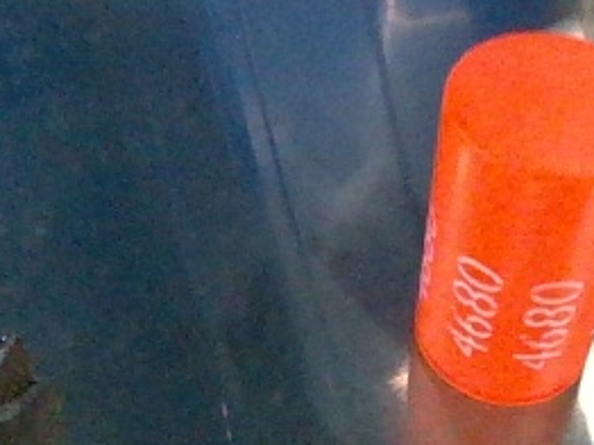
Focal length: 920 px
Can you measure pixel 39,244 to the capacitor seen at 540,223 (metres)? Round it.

0.16

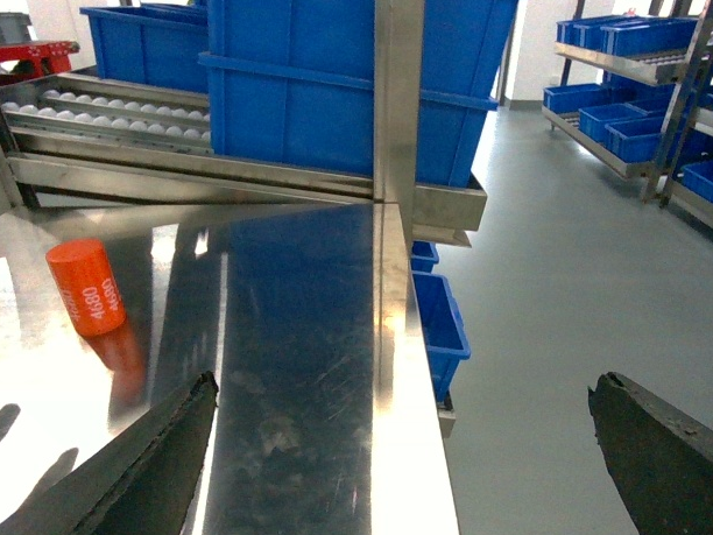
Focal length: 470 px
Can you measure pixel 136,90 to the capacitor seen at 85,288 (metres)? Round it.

0.89

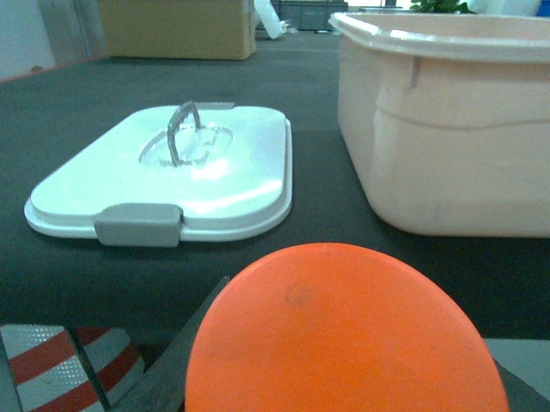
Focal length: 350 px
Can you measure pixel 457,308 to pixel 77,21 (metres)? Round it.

1.44

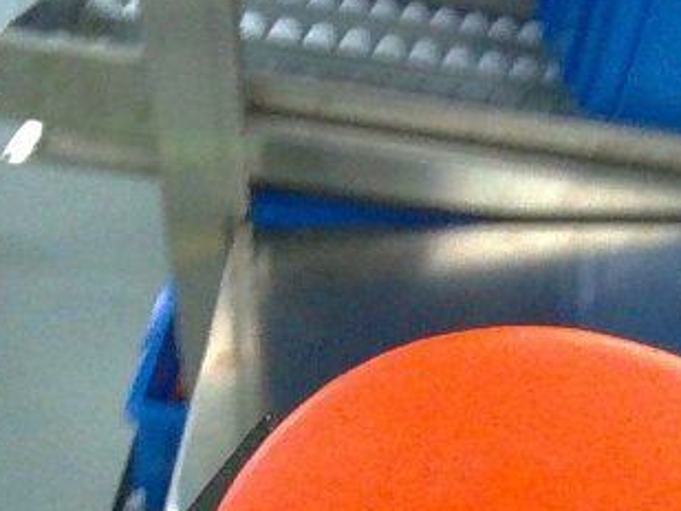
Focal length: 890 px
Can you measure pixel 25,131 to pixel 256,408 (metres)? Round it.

0.41

